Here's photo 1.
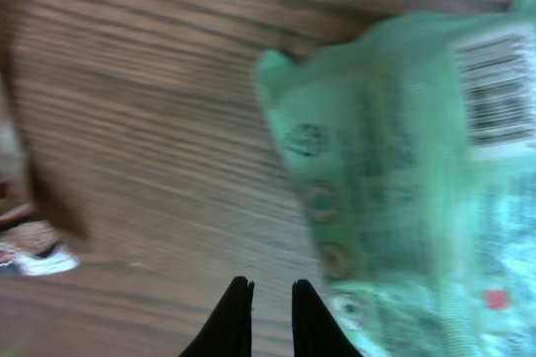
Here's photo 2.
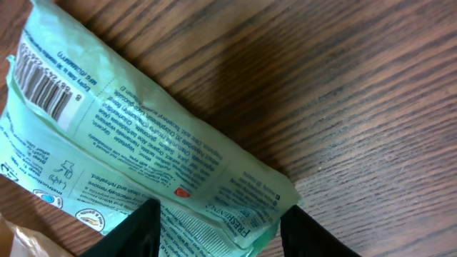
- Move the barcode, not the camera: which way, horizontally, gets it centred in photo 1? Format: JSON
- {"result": "left"}
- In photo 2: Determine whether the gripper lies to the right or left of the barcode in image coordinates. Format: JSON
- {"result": "right"}
